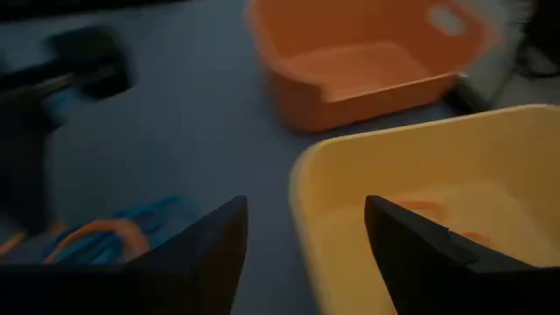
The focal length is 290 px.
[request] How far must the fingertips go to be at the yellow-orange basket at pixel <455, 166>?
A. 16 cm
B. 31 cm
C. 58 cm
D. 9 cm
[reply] A.
